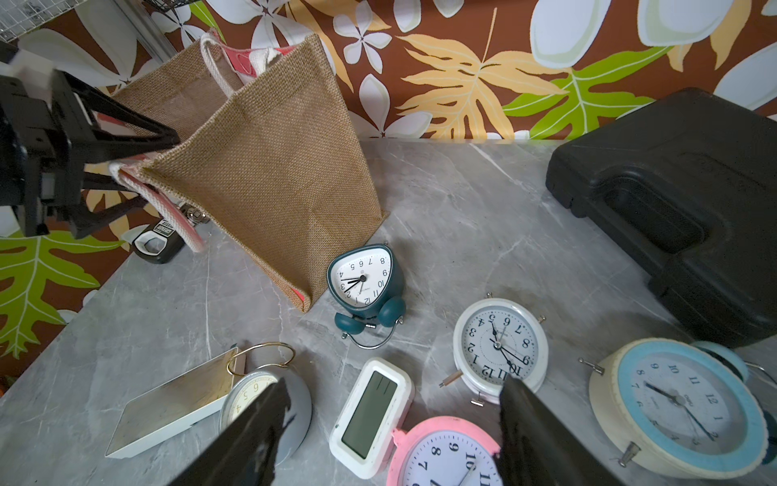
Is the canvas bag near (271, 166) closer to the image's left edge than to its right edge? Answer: Yes.
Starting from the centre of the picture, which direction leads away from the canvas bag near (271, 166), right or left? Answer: Right.
